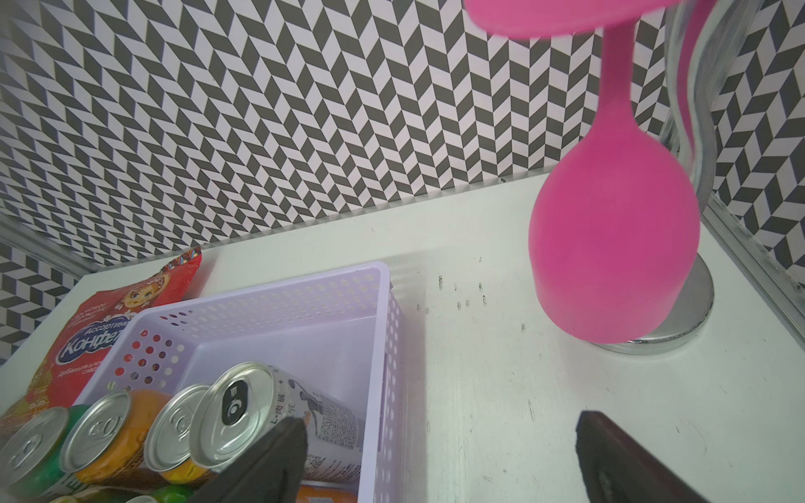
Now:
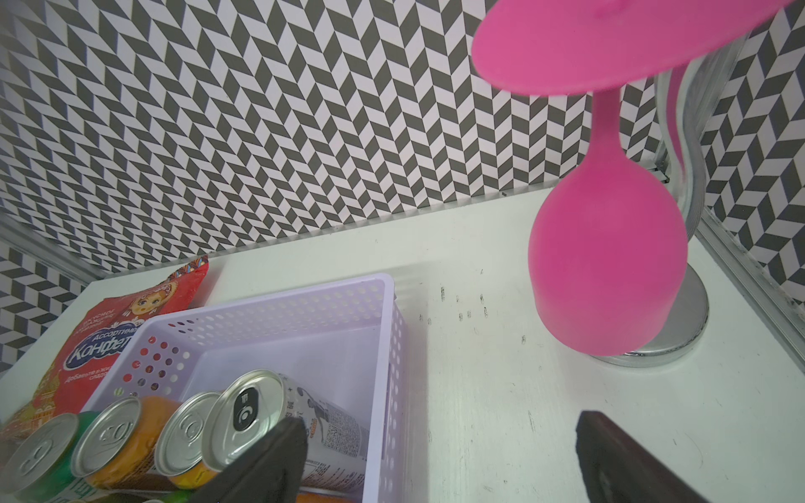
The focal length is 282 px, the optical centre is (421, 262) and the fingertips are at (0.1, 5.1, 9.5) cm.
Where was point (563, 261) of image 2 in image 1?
[567, 243]
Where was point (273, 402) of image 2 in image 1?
[263, 395]
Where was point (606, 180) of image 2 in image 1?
[613, 152]
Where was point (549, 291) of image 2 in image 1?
[549, 276]
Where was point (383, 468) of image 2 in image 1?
[380, 460]
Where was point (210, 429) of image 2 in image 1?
[198, 423]
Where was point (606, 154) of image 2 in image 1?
[614, 122]
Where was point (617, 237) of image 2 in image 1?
[625, 215]
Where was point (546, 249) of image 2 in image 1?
[547, 230]
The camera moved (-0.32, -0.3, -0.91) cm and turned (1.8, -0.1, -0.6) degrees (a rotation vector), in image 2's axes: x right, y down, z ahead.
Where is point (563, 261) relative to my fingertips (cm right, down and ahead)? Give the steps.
Same point in image 1: (567, 243)
Lens distortion: small
With the camera's turn undone = (567, 243) rotated by (-1.8, 0.1, 0.6) degrees = (568, 253)
Disparity in y = 253 - 261 = -8 px, too small to triangulate
Estimated depth ~ 13.9 cm
Right of the camera = (x - centre x) * depth / focal length = (563 - 421) * 13.9 / 282 = 7.0 cm
Down from the camera = (y - centre y) * depth / focal length = (261 - 262) * 13.9 / 282 = 0.0 cm
Offset = (right, down, depth) - fingertips = (7.0, 0.0, 13.9) - (0.1, 5.1, 9.5) = (6.9, -5.1, 4.4) cm
Between the fingers? no
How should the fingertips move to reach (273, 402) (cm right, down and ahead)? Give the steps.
Same point in image 1: (263, 395)
Lens distortion: small
With the camera's turn undone = (263, 395) rotated by (-1.8, 0.1, 0.6) degrees = (260, 404)
Disparity in x = 260 - 273 = -13 px
Pixels from centre = 260 - 421 = -161 px
Depth = (focal length * move right - pixels from centre * move ahead) / disparity = (282 * (-0.32) - (-161) * (-0.91)) / (-13) = (-90.24 - 146.51) / (-13) = -236.75 / (-13) = 18.2 cm
Right of the camera ~ -9.7 cm
Down from the camera ~ 8.5 cm
Offset = (right, down, depth) - fingertips = (-9.7, 8.5, 18.2) - (0.1, 5.1, 9.5) = (-9.8, 3.4, 8.7) cm
Between the fingers? no
